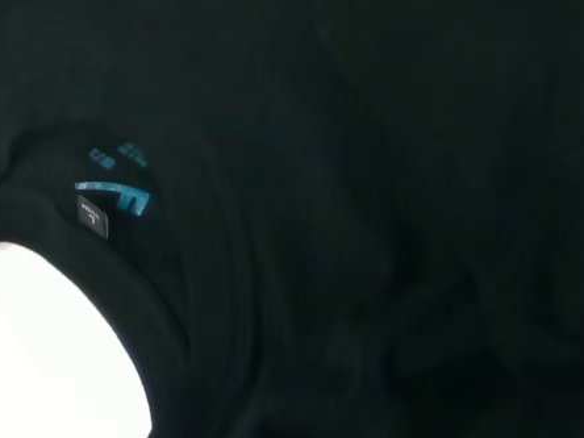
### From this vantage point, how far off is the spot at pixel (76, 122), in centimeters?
29.2 cm

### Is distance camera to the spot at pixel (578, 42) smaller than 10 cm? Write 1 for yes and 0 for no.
0

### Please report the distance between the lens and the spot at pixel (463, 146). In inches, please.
8.3 in

